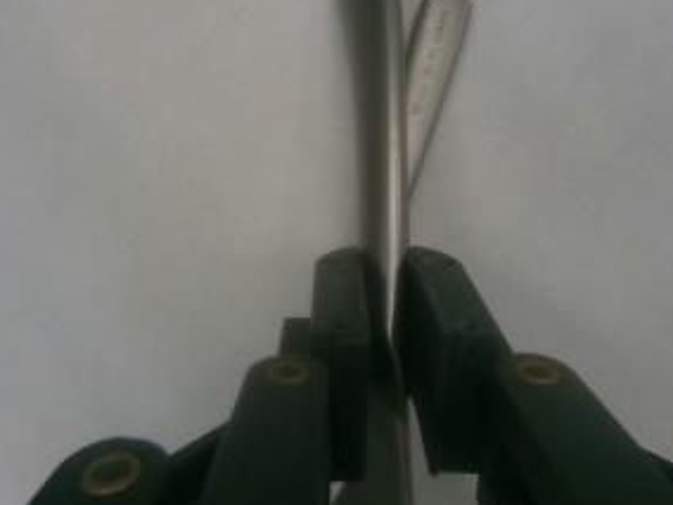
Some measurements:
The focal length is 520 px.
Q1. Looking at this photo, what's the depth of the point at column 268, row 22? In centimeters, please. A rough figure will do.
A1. 14 cm

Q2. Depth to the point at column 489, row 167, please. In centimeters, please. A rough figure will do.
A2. 13 cm

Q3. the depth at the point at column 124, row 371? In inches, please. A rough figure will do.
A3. 5 in

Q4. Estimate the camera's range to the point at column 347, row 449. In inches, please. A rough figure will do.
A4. 3 in

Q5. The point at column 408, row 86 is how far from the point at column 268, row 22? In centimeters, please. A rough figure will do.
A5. 4 cm

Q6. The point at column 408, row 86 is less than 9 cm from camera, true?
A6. no

